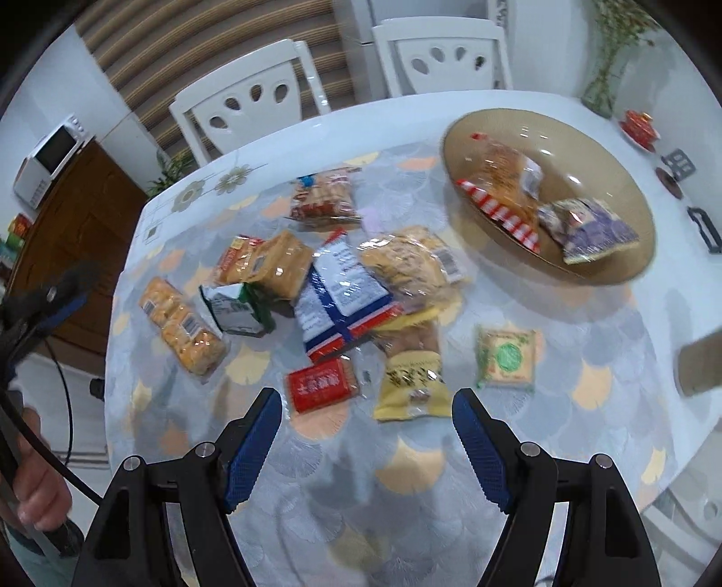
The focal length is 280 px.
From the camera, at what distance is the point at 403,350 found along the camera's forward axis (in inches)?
8.54

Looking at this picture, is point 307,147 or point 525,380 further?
point 307,147

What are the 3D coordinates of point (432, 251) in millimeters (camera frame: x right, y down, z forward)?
(61, -58, 230)

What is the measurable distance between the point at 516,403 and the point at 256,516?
0.866 ft

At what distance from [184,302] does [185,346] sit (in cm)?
7.6

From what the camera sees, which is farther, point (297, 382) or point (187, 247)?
point (187, 247)

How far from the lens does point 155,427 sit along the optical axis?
0.847 ft

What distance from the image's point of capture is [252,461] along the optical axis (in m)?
0.080

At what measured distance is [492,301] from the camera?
243 mm

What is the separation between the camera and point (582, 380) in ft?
0.651

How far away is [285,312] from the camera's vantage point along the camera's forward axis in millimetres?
279

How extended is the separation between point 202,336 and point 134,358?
0.574 feet

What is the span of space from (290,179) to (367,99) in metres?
1.000

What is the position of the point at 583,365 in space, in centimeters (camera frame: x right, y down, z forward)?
(21.1, 4.5, 20.3)

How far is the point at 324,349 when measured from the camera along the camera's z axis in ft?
0.796

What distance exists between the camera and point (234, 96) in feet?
1.489

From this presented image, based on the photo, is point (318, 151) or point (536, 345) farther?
point (318, 151)
